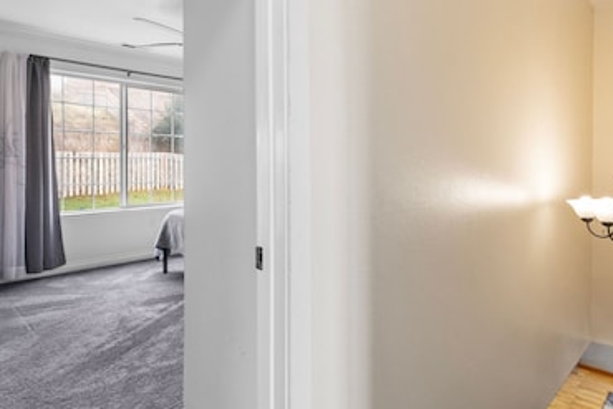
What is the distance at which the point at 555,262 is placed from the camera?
106 inches

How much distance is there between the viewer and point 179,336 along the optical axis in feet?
10.4

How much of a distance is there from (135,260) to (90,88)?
81.5 inches

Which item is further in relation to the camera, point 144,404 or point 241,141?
point 144,404

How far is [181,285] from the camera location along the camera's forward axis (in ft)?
14.3

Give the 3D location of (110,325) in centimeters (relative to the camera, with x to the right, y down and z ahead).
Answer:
(-144, 88, 344)

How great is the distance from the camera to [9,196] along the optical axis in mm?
4316

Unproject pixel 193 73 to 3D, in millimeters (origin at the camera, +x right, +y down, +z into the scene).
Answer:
(-442, -528, 1706)

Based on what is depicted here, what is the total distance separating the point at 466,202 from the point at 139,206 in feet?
15.6

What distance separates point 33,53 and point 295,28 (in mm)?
4527

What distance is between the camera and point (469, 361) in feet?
5.56

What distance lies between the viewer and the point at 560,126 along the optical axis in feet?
8.60

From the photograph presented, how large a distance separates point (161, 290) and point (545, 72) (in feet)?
12.2

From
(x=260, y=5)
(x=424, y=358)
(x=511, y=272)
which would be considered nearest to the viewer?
(x=260, y=5)

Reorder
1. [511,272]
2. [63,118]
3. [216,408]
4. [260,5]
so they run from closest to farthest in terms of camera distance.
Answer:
[260,5], [216,408], [511,272], [63,118]

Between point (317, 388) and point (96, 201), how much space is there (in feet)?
15.8

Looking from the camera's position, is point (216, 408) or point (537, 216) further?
point (537, 216)

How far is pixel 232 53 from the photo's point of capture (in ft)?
4.85

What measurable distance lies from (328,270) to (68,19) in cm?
409

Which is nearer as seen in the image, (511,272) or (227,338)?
(227,338)

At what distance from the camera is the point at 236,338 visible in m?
1.58

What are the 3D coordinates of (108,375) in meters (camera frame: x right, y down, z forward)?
(-1.13, 0.97, 2.69)

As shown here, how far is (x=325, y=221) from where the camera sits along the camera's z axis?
3.59ft
